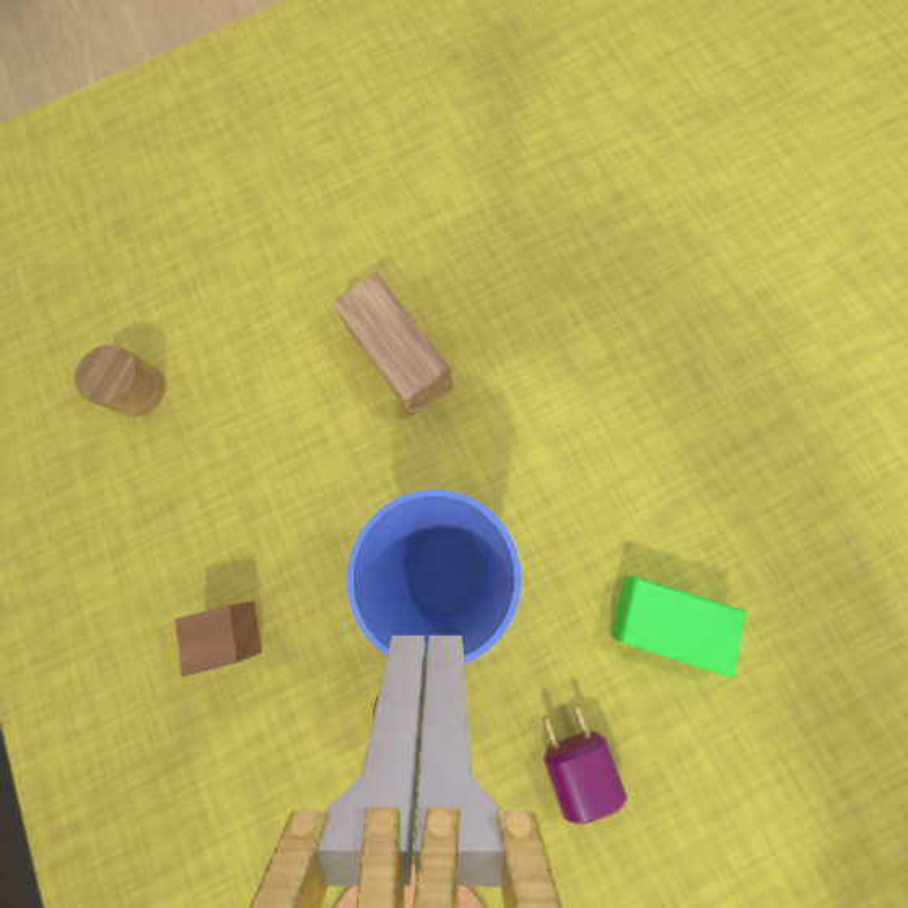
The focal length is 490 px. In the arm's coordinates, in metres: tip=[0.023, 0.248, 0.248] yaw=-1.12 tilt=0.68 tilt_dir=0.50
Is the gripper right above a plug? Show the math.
Plug: pixel (582, 774)
Where the gripper would land if lowered vertically: (457, 603)
Gap right in the picture ~ 0.068 m
Gap up in the picture ~ -0.087 m
Picture right, in the arm's axes = (cos(yaw), sin(yaw)) = (cos(-1.12), sin(-1.12)) = (0.436, -0.900)
Picture up, in the arm's axes = (-sin(yaw), cos(yaw)) = (0.900, 0.436)
Move = gap right * picture right + gap up * picture up = 0.068 * (0.436, -0.900) + (-0.087) * (0.900, 0.436) = (-0.049, -0.099) m
Goal = tip + move = (0.023, 0.248) + (-0.049, -0.099) = (-0.026, 0.149) m
Length of the move = sqrt((-0.049)**2 + (-0.099)**2) = 0.110 m
Lined up (within 0.02 m)? 0.110 >= 0.02, so no
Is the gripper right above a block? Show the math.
Block: pixel (678, 626)
Where the gripper would land if lowered vertically: (457, 603)
Gap right in the picture ~ 0.127 m
Gap up in the picture ~ -0.010 m
Picture right, in the arm's axes = (cos(yaw), sin(yaw)) = (cos(-1.12), sin(-1.12)) = (0.436, -0.900)
Picture up, in the arm's axes = (-sin(yaw), cos(yaw)) = (0.900, 0.436)
Move = gap right * picture right + gap up * picture up = 0.127 * (0.436, -0.900) + (-0.010) * (0.900, 0.436) = (0.046, -0.119) m
Goal = tip + move = (0.023, 0.248) + (0.046, -0.119) = (0.069, 0.129) m
Length of the move = sqrt(0.046**2 + (-0.119)**2) = 0.128 m
Lined up (within 0.02 m)? 0.128 >= 0.02, so no
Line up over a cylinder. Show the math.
Cylinder: pixel (119, 381)
Where the gripper would land if lowered vertically: (457, 603)
Gap right in the picture ~ -0.221 m
Gap up in the picture ~ 0.144 m
Picture right, in the arm's axes = (cos(yaw), sin(yaw)) = (cos(-1.12), sin(-1.12)) = (0.436, -0.900)
Picture up, in the arm's axes = (-sin(yaw), cos(yaw)) = (0.900, 0.436)
Move = gap right * picture right + gap up * picture up = -0.221 * (0.436, -0.900) + 0.144 * (0.900, 0.436) = (0.033, 0.262) m
Goal = tip + move = (0.023, 0.248) + (0.033, 0.262) = (0.056, 0.510) m
Length of the move = sqrt(0.033**2 + 0.262**2) = 0.264 m
Lined up to begin with (within 0.02 m)? 0.264 >= 0.02, so no
